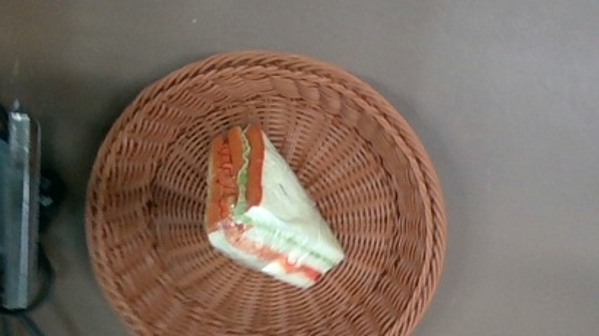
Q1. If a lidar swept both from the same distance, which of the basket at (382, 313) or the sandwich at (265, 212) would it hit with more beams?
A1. The basket

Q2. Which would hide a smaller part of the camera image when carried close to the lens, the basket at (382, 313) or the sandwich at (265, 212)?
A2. The sandwich

